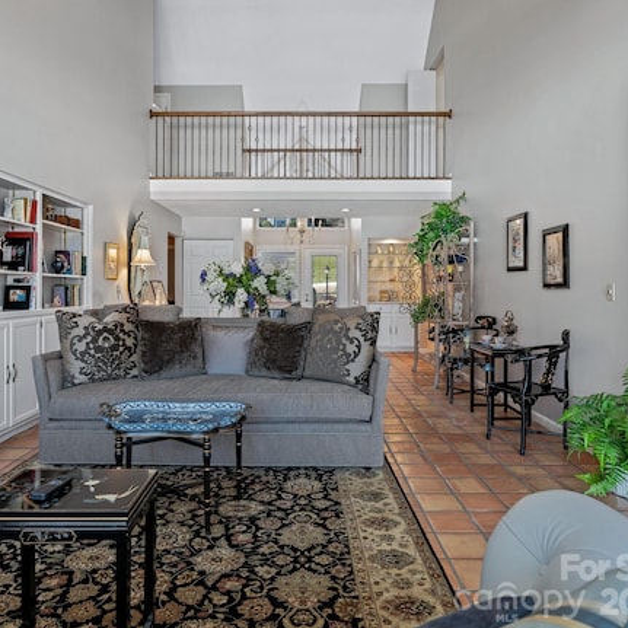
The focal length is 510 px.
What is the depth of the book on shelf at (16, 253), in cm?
420.7
